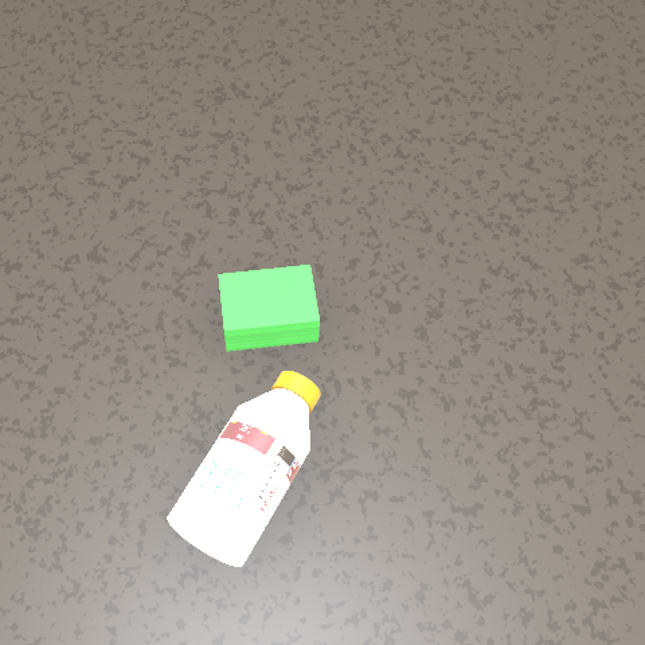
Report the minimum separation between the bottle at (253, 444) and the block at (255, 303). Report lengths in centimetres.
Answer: About 3.8 cm.
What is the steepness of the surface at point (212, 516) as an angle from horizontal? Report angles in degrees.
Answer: About 5 deg.
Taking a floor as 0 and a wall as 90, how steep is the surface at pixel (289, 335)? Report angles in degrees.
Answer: About 90 deg.
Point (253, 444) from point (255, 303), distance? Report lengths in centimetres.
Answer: About 12.0 cm.
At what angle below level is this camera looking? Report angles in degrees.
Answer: About 59 deg.
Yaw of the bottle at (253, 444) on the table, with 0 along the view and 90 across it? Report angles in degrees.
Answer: About 24 deg.
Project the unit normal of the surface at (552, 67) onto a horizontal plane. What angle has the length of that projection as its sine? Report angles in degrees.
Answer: About 0 deg.
